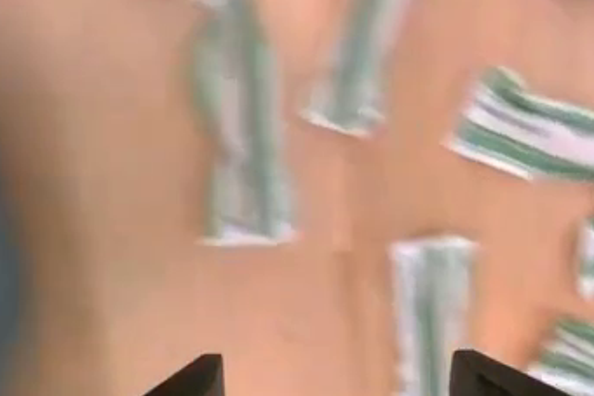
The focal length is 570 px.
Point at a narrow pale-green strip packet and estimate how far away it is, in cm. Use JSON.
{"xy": [236, 77], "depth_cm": 18.2}
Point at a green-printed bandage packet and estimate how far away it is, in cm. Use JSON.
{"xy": [434, 259], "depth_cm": 20.4}
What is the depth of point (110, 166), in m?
0.186
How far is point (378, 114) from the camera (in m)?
0.189
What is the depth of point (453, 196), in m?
0.199
